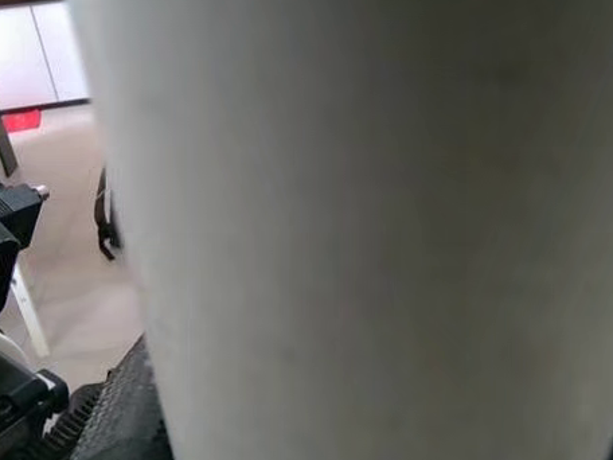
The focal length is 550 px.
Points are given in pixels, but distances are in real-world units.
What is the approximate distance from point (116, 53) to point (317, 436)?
1.64 inches

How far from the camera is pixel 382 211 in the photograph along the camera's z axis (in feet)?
0.148

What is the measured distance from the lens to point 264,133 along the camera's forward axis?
44 mm

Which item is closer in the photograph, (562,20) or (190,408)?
(562,20)

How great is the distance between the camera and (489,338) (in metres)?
0.050

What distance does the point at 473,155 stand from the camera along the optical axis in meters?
0.043

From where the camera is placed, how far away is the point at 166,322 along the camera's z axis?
0.059 metres

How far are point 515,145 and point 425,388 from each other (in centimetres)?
2.4

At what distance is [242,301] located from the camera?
0.170 ft

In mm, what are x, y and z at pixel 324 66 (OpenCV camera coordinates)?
(1, -12, 41)

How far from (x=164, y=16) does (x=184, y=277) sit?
0.025 m

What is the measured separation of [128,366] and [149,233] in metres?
0.027

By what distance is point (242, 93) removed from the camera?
0.142 feet

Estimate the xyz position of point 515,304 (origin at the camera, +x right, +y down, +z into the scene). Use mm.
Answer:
(18, 7, 48)

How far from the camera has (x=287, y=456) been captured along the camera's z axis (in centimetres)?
5.8

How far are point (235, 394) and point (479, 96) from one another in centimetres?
3.7

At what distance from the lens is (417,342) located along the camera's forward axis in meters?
0.050

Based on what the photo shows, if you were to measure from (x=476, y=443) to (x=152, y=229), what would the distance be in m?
0.038

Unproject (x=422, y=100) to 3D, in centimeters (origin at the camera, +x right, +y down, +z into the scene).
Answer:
(0.9, -1.0, 4.1)
